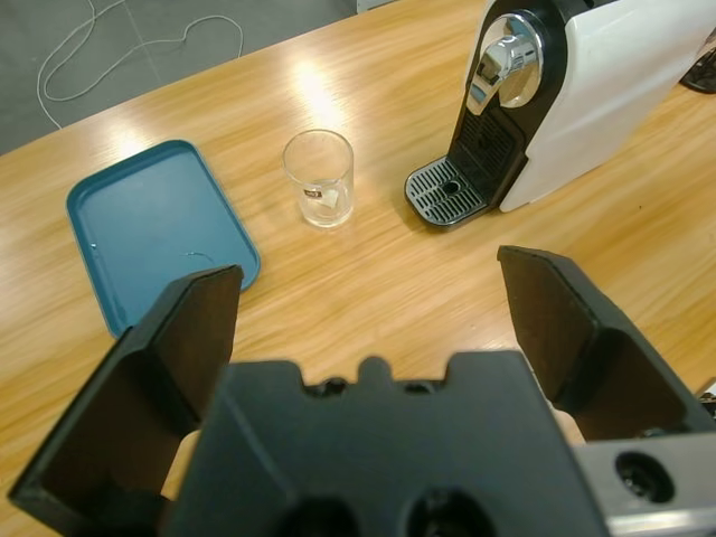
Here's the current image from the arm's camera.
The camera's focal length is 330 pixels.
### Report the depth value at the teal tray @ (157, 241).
15.4 inches

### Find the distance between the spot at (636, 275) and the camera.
15.0 inches

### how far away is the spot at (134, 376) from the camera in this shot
2.8 inches

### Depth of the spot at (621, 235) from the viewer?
15.7 inches

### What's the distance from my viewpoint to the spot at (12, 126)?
54.9 inches

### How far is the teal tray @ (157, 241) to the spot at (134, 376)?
15.0 inches

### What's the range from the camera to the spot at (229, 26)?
62.7 inches

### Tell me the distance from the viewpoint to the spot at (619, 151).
17.4 inches

